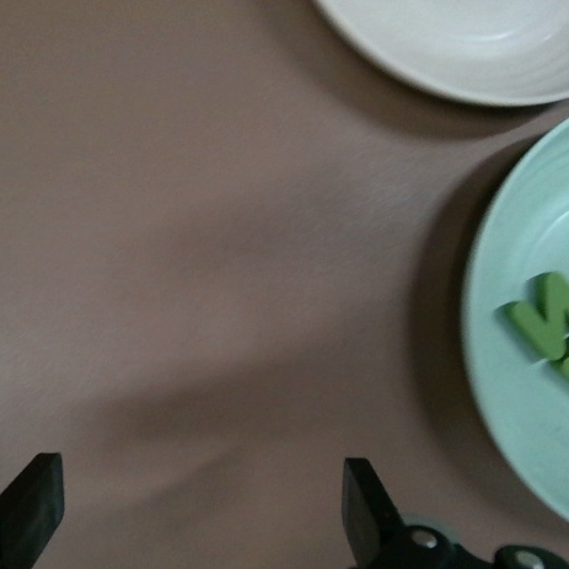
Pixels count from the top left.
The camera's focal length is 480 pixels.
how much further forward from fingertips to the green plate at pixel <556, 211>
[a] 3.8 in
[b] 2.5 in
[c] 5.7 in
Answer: [b] 2.5 in
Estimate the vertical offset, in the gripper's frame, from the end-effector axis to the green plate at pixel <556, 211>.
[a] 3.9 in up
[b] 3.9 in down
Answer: [a] 3.9 in up
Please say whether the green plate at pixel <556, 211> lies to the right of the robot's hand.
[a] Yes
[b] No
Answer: [a] Yes
